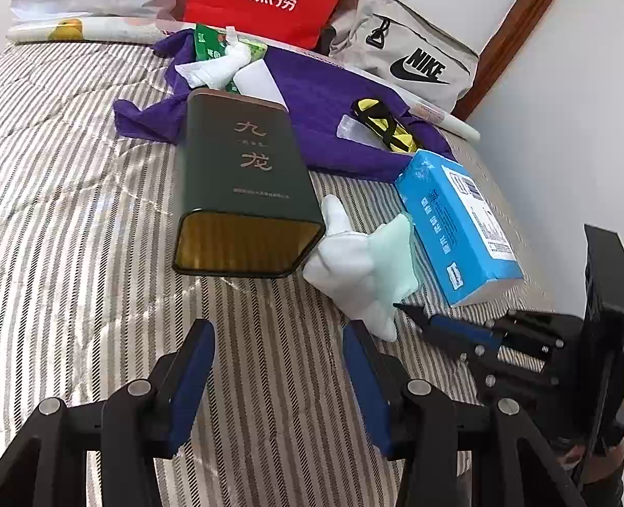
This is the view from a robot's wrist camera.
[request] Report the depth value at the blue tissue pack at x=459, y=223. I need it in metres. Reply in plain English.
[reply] It's roughly 0.266 metres from the lens.
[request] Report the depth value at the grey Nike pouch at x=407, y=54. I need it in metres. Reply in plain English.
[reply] It's roughly 0.464 metres from the lens.
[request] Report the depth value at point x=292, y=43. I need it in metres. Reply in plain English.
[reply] It's roughly 0.440 metres from the lens.
